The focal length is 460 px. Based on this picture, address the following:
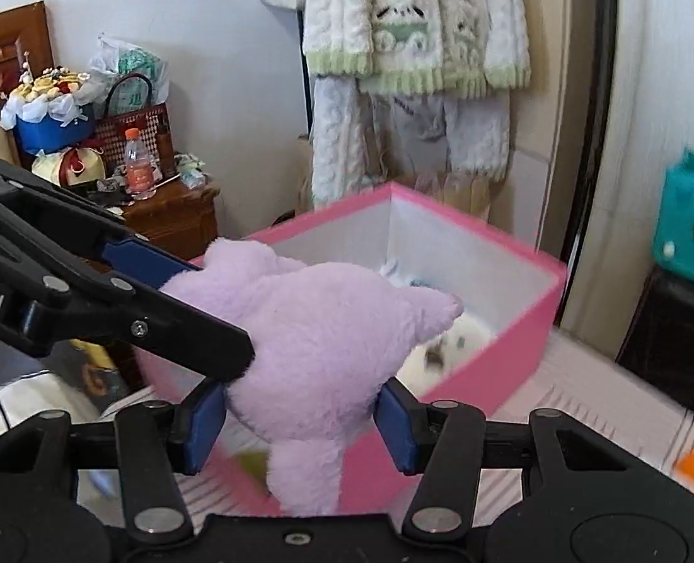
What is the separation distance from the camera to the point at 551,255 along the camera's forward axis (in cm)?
136.8

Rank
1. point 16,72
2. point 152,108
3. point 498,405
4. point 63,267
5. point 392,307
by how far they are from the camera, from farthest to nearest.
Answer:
point 152,108 → point 16,72 → point 498,405 → point 392,307 → point 63,267

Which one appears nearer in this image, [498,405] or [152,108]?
[498,405]

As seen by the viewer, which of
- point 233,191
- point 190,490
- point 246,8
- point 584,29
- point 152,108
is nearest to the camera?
point 190,490

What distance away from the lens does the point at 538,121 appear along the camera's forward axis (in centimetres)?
113.4

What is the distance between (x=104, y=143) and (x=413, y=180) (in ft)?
2.742

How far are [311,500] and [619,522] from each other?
0.322ft

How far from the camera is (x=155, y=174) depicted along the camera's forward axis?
1.065 m

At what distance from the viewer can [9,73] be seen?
88.3 cm

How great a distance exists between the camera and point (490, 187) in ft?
4.285

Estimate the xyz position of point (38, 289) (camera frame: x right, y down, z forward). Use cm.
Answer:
(-7.0, 0.2, 9.1)

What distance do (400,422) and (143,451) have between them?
0.207 feet

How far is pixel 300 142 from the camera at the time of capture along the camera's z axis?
1482mm

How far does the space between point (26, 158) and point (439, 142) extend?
1.208 metres

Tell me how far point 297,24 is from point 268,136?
0.396m

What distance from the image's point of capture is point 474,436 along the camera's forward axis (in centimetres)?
9.0

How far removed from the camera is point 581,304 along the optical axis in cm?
113.9

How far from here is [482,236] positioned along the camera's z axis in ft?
1.301

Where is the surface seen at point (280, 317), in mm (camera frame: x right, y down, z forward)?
(-20, 11, 140)

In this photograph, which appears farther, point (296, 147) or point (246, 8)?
point (296, 147)

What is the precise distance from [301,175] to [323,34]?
74.1cm

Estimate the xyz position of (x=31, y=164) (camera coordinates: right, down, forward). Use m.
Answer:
(-0.800, -0.304, 0.980)

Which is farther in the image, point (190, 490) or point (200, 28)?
point (200, 28)
